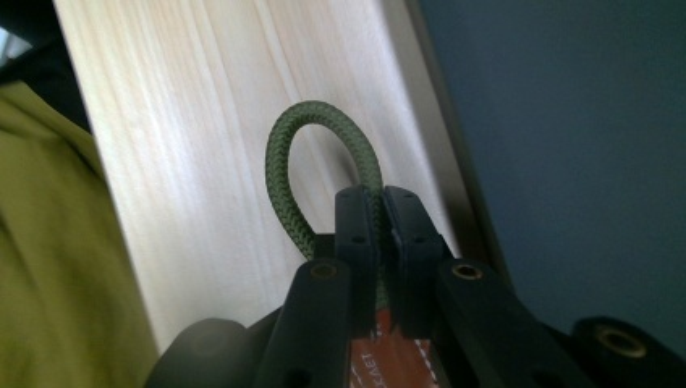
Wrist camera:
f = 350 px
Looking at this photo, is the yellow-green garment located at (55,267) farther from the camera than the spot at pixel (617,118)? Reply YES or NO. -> YES
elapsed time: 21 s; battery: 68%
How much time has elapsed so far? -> 21 seconds
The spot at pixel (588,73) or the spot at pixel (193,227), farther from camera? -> It's the spot at pixel (193,227).
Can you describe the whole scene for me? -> A black gripper reaches in from the bottom of the view, with its jaws around a green braided cord attached to a reddish-brown piece with pale stitching. Behind it is a pale surface with a wood-like grain. Yellow-green fabric lies to the left, and a dark blue-grey surface fills the right side.
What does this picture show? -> A black gripper has its jaws around a looped green cord in front of a pale, wood-grained surface.
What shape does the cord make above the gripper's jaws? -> A rounded loop
